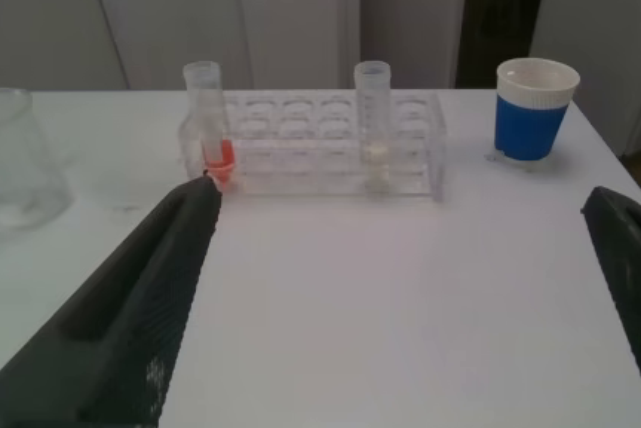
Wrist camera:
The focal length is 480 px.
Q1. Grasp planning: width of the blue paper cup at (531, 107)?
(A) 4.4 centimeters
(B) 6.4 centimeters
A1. B

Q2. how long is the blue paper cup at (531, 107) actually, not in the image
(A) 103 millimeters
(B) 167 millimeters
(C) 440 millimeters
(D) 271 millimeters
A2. A

